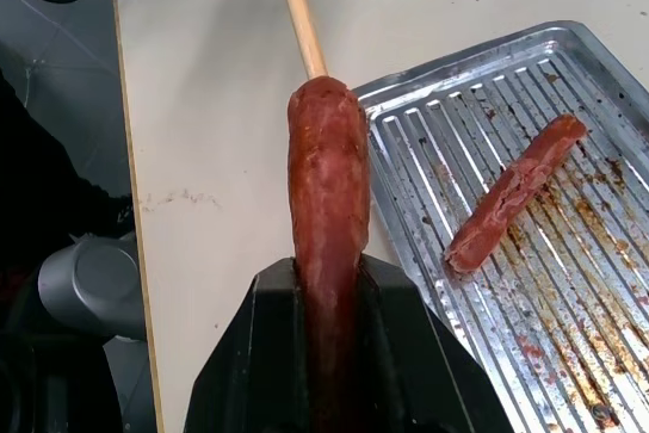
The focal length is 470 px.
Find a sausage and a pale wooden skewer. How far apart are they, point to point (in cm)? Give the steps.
Sausage: at (525, 177), depth: about 20.3 cm
Pale wooden skewer: at (310, 47), depth: about 12.4 cm
Gap across the image: about 9.8 cm
Depth gap = 20.3 - 12.4 = 7.9 cm
Straight-line distance = sqrt(gap across the image^2 + depth gap^2) = sqrt(9.8^2 + 7.9^2) = 12.6 cm
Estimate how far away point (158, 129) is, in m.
0.306
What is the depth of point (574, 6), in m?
0.257
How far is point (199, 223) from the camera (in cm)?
26.9
